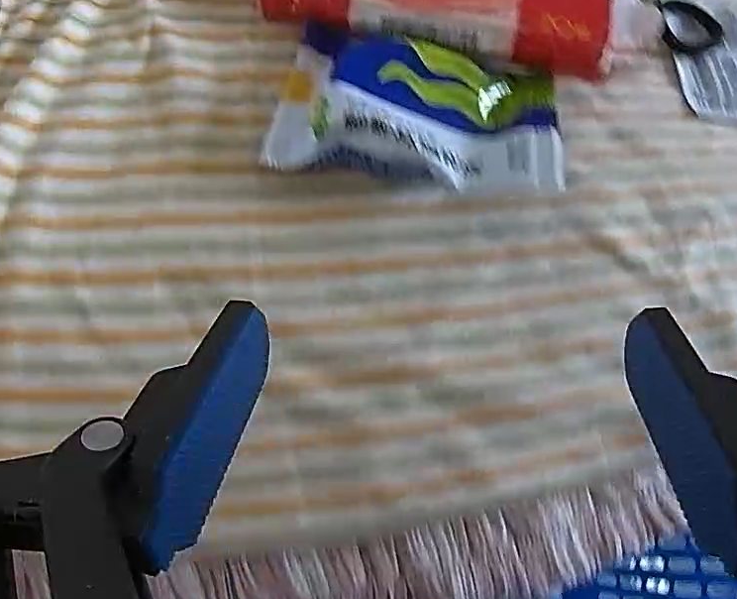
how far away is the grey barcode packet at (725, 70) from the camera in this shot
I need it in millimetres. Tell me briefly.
Close to 244 millimetres.
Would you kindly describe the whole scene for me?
A gripper with two blue-padded fingers is held over a striped, fringed cloth. Near the top lie a blue, green and white packet and a red item, with a black loop and a pale packet at the upper right. Part of a blue object with holes shows at the lower right.
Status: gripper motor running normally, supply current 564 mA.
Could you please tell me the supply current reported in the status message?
564 mA
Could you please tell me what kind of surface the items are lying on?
They are lying on a striped cloth with a fringed edge.
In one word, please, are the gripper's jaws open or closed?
Open
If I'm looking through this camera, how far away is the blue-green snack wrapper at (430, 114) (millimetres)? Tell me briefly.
About 198 millimetres from the camera.
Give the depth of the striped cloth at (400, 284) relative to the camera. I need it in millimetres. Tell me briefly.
Roughly 199 millimetres from the viewpoint.
